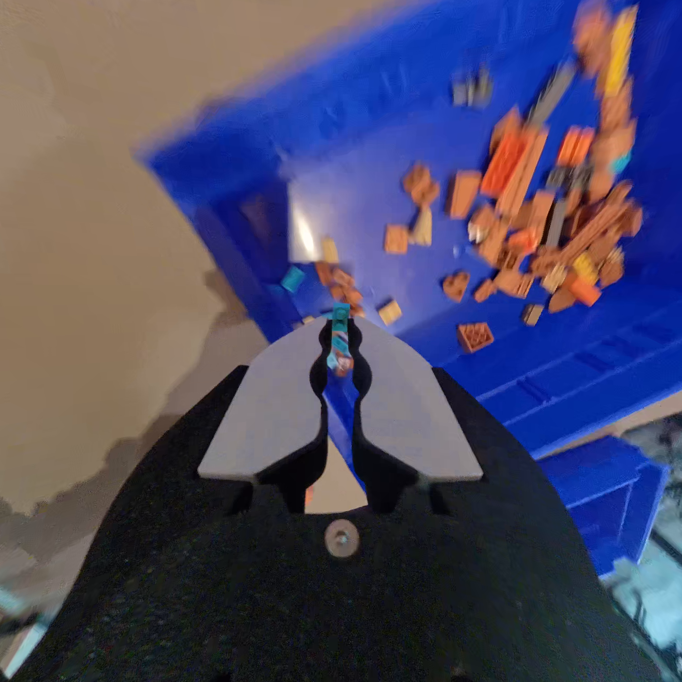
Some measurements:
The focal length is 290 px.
Query: So how far away from us is the surface at column 667, row 658 in this picture? A rough figure will do.
Result: Approximately 233 centimeters.
Query: i need the depth for the surface at column 147, row 496
A rough figure will do.
Result: Approximately 6 centimeters.
Query: Let me know how far beyond the surface at column 362, row 414 the surface at column 79, row 392 sits along the viewing direction. A rough figure will do.
Result: Approximately 13 centimeters.
Query: Find the distance between the surface at column 596, row 106 and the camera. A rough figure will do.
Result: Approximately 19 centimeters.
Query: How far would I have to move to get from the surface at column 667, row 658 to the surface at column 147, row 496 in a straight line? A rough figure will do.
Result: Approximately 436 centimeters.
